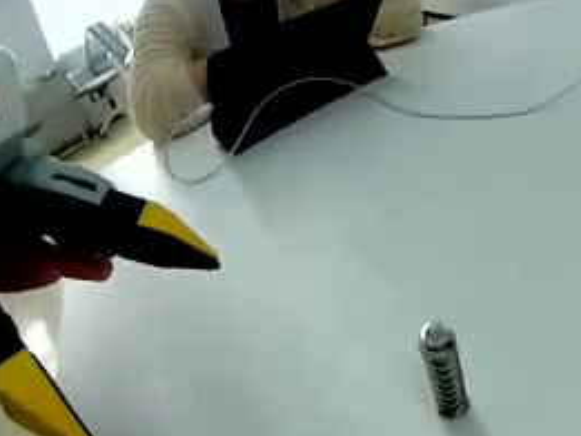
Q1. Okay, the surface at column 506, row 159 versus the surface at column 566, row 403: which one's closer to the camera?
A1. surface at column 566, row 403

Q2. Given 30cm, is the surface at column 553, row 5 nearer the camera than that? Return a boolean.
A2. false

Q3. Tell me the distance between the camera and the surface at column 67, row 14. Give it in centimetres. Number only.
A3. 372.9

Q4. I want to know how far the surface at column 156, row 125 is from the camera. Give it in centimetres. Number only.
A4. 64.2

